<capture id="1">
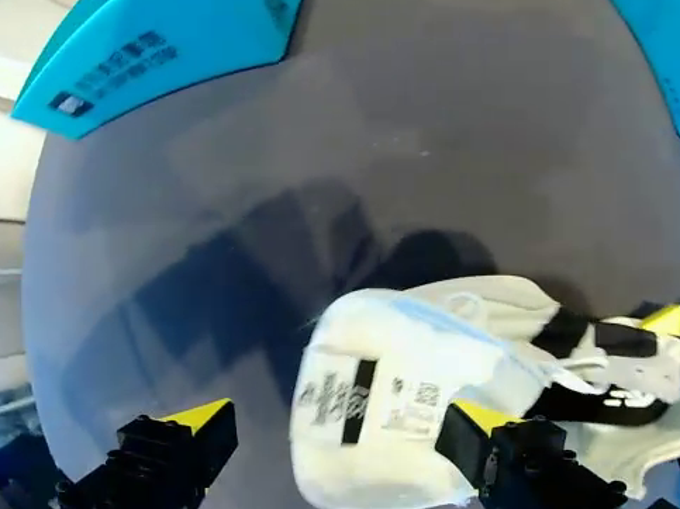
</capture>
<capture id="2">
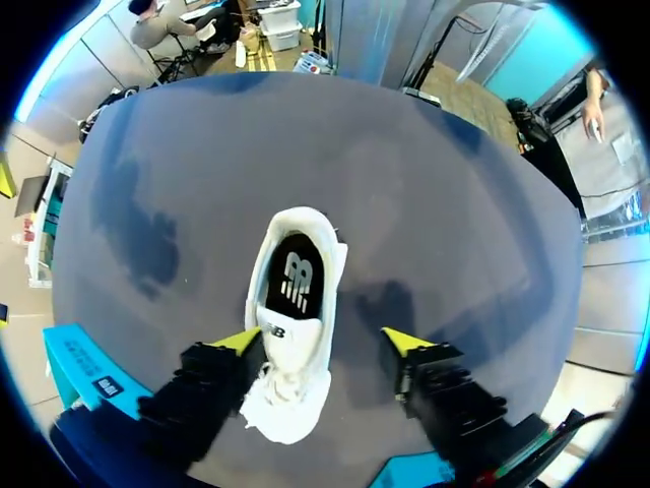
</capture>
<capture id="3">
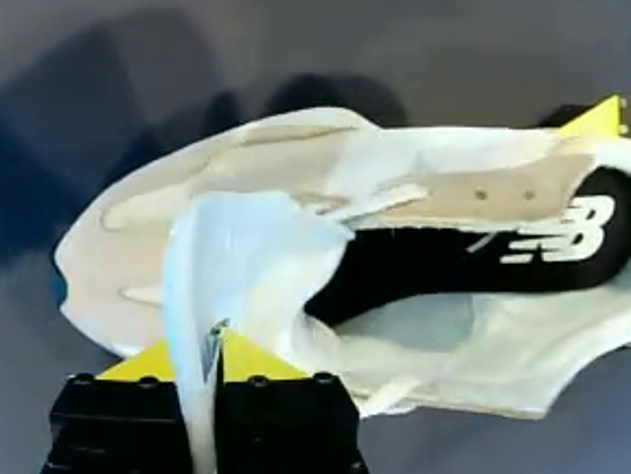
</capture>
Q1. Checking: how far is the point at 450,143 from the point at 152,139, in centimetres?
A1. 13.7 centimetres

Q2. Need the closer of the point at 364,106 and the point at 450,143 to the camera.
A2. the point at 450,143

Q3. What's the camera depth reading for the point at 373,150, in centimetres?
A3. 16.4 centimetres

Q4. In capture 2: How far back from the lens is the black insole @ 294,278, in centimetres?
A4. 21.8 centimetres

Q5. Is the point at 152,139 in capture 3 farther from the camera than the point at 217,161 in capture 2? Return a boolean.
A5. false

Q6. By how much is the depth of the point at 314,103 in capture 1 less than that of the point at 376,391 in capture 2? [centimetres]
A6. 3.6 centimetres

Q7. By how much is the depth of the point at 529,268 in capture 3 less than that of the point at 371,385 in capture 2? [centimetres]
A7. 5.1 centimetres

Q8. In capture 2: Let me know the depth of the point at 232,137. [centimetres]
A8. 28.1 centimetres

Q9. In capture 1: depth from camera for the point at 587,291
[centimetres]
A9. 15.6 centimetres

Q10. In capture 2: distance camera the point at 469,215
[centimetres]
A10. 27.5 centimetres

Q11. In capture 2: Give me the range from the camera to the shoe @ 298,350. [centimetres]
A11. 15.9 centimetres

